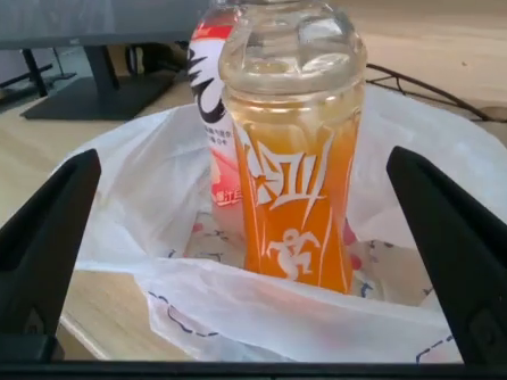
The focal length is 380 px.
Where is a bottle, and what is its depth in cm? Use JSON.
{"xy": [294, 54], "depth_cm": 15.5}
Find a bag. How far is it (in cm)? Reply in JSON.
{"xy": [237, 315], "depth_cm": 22.3}
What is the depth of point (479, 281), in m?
0.081
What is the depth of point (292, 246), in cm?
21.2
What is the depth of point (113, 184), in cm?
33.3
